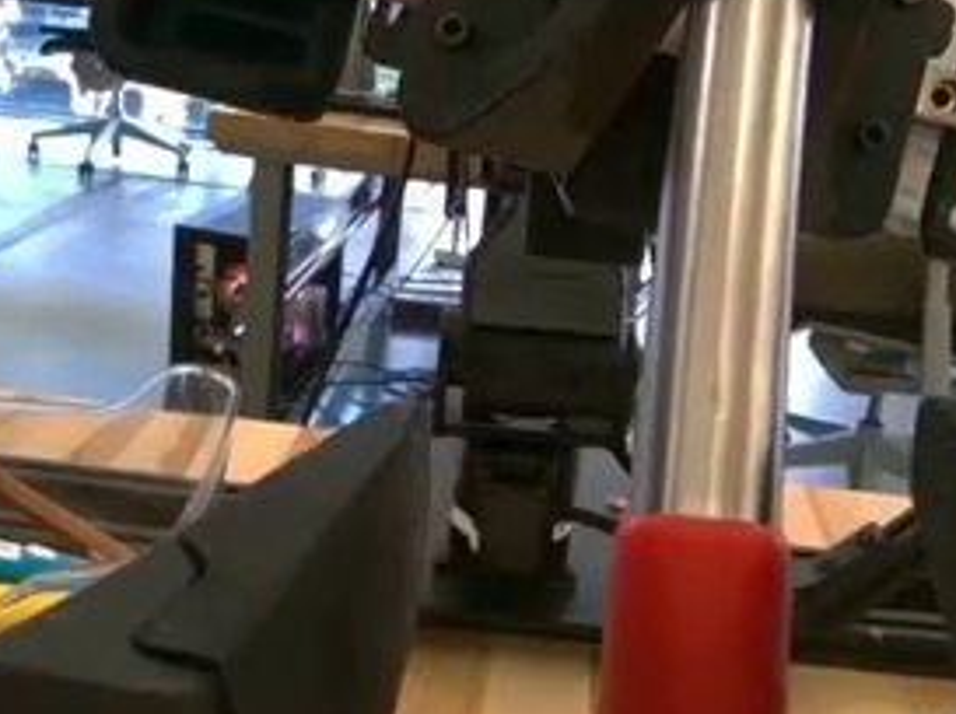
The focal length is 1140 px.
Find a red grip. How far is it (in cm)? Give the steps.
Location: (695, 698)
Edge pixels: (603, 691), (785, 699)
Size in pixels = sqrt((785 - 603)^2 + (699 - 691)^2) = 182 px
Physical size ≈ 1.5 cm
Distance from the camera = focal length * physical size / size in pixels = 1140 * 1.5 / 182 = 9.4 cm
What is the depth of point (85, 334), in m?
2.915
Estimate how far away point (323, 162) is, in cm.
171.4
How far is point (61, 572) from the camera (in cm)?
37.2
